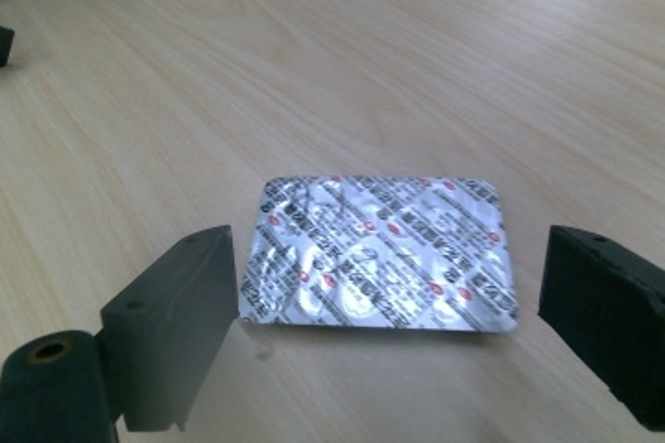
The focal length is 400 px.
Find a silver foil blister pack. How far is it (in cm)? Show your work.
Position in the image: (377, 253)
Endpoints: (252, 246), (507, 256)
Span in the image = sqrt((507 - 252)^2 + (256 - 246)^2) = 255 px
Real span ≈ 8.4 cm
Depth = focal length * real span / span in the image = 400 * 8.4 / 255 = 13.2 cm
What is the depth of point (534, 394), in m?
0.116
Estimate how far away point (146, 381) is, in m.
0.064
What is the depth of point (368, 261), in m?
0.131
